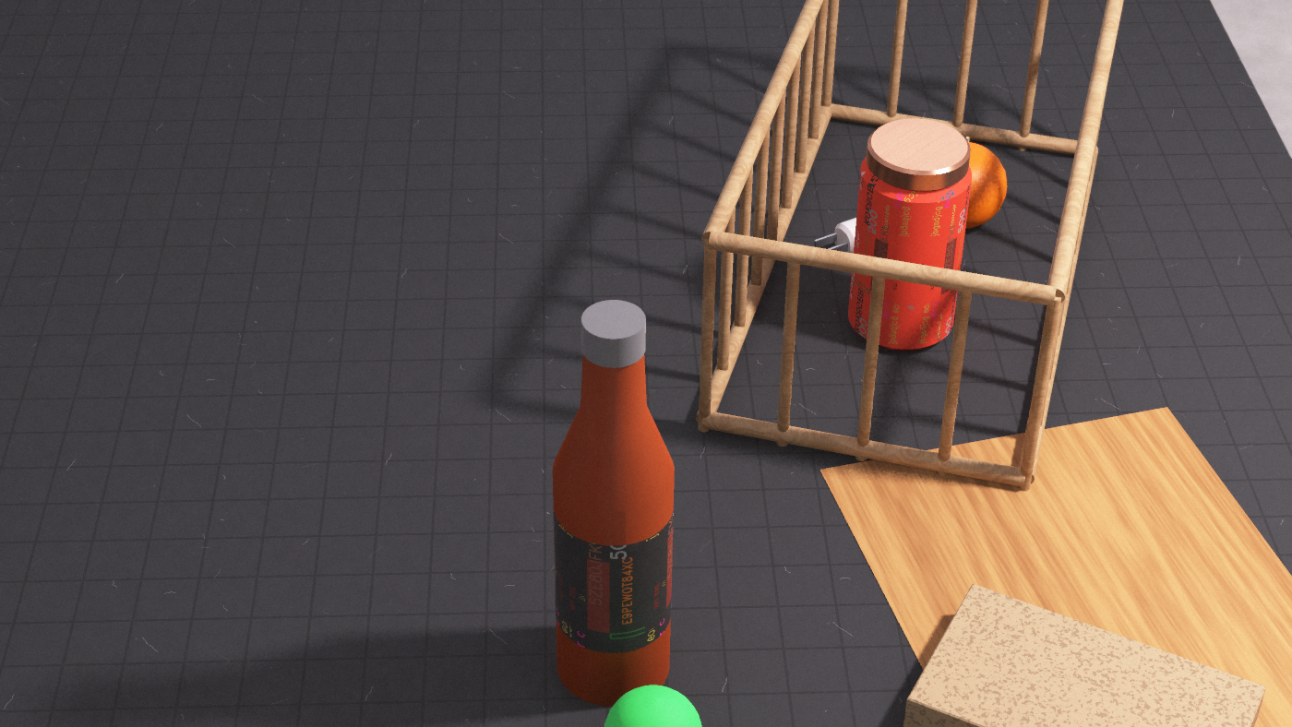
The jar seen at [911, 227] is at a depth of 1.266 meters.
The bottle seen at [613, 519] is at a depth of 1.013 meters.
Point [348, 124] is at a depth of 1.537 meters.
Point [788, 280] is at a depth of 1.183 meters.
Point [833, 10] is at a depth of 1.489 meters.
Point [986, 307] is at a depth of 1.370 meters.
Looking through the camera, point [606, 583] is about 1.040 meters away.
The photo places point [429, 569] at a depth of 1.174 meters.
